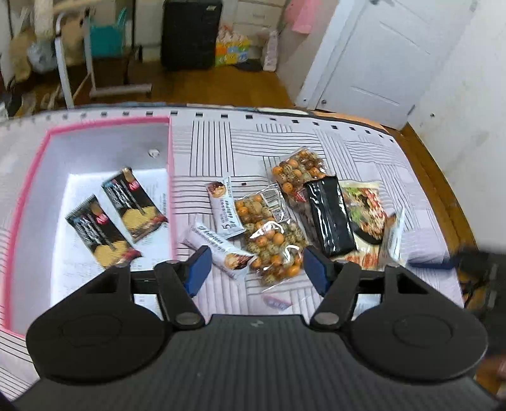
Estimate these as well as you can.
Input: To reach the black packet @ (x=97, y=231), does the white snack packet @ (x=229, y=226) need to go left or right, judging by the image?
Output: Left.
Input: Is the 0.8 inches opening of the gripper wide enough for the white snack packet @ (x=229, y=226)?
Output: No.
